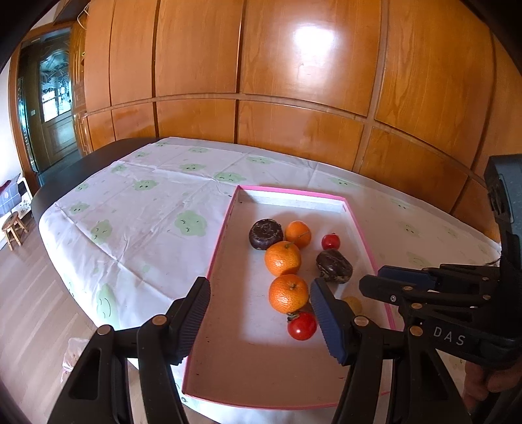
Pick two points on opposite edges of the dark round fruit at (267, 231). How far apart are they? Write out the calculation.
True span ≈ 4.4 cm
Edges: (250, 242), (280, 225)
Apparent span = sqrt((280 - 250)^2 + (242 - 225)^2) = 34 px
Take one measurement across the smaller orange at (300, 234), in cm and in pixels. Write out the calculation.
True span ≈ 3.5 cm
Edges: (287, 226), (310, 241)
Apparent span = sqrt((310 - 287)^2 + (241 - 226)^2) = 27 px
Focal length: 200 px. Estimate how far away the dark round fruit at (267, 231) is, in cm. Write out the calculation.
Distance = focal length * true span / apparent span = 200 * 4.4 / 34 = 25.9 cm
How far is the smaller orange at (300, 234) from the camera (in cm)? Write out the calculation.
Distance = focal length * true span / apparent span = 200 * 3.5 / 27 = 25.9 cm
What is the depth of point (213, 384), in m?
0.129
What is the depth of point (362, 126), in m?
0.434
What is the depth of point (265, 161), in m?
0.476
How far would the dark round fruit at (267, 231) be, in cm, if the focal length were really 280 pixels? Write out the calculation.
Distance = focal length * true span / apparent span = 280 * 4.4 / 34 = 36.2 cm
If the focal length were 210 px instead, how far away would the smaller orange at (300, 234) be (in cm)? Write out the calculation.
Distance = focal length * true span / apparent span = 210 * 3.5 / 27 = 27.2 cm
